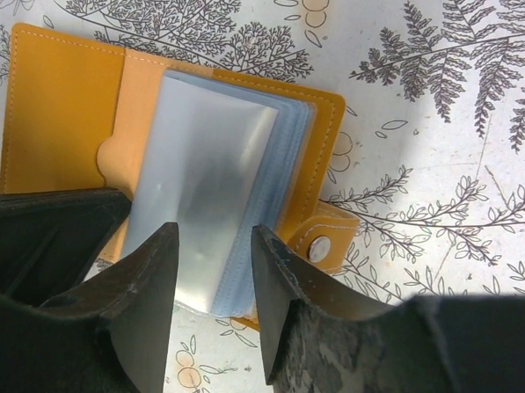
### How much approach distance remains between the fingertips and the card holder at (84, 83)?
6.8 centimetres

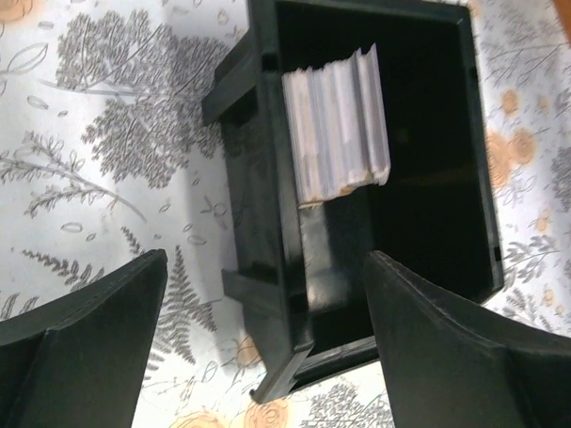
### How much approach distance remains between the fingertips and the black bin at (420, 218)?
6.1 centimetres

